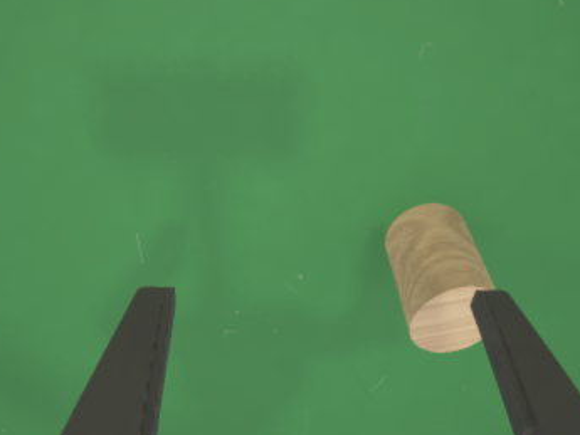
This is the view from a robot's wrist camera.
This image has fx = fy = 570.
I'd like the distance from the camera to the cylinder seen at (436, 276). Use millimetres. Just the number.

193

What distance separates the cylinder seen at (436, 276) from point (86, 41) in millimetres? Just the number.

143

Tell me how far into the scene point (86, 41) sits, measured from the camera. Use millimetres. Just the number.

173

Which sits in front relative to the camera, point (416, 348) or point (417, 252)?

point (417, 252)

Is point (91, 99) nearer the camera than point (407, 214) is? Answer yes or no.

yes

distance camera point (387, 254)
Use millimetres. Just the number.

238

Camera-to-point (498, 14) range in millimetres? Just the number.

176

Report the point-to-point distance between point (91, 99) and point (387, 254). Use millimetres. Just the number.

134

